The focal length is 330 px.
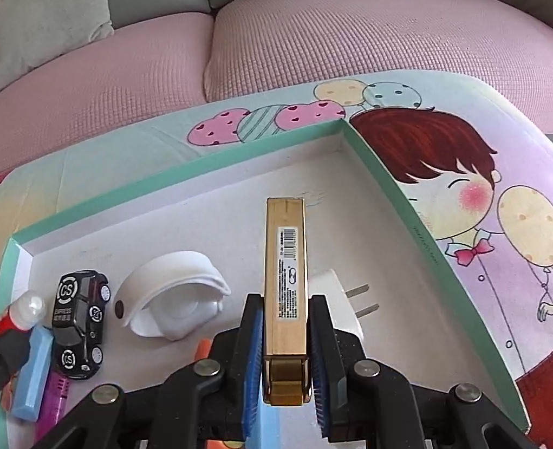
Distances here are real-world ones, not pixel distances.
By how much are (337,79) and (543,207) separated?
24.3cm

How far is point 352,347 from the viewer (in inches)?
3.59

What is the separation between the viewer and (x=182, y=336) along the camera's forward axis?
0.178 meters

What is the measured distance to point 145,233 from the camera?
0.756 ft

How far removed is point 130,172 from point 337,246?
0.644ft

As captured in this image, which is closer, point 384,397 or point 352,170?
point 384,397

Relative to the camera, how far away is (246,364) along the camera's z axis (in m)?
0.081

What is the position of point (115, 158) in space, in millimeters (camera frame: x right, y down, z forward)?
(-160, -64, 299)

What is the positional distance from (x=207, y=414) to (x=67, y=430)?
0.110ft

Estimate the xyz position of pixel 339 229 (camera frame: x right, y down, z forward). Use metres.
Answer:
(0.040, 0.004, 0.209)

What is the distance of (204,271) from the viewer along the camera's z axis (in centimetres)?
16.5

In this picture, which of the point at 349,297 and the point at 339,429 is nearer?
the point at 339,429

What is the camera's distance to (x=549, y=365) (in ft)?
0.417

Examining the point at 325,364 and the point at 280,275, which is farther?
the point at 280,275

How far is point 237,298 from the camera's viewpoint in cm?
19.1

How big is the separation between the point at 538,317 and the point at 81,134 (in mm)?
507

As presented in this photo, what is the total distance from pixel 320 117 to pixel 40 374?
0.295 meters

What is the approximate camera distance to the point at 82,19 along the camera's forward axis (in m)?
0.578

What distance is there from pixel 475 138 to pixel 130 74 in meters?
0.476

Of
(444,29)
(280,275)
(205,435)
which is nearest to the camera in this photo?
(205,435)

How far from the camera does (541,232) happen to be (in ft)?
0.572

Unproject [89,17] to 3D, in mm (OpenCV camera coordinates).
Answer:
(-445, -485, 585)

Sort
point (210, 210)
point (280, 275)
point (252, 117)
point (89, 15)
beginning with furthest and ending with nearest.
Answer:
point (89, 15) > point (252, 117) > point (210, 210) > point (280, 275)
